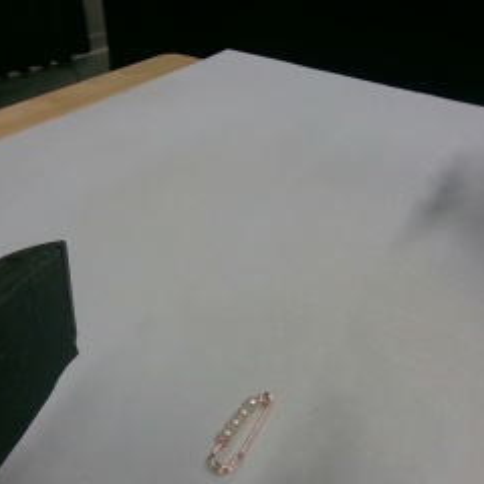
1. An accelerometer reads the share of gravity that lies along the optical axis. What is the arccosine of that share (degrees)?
about 51 degrees
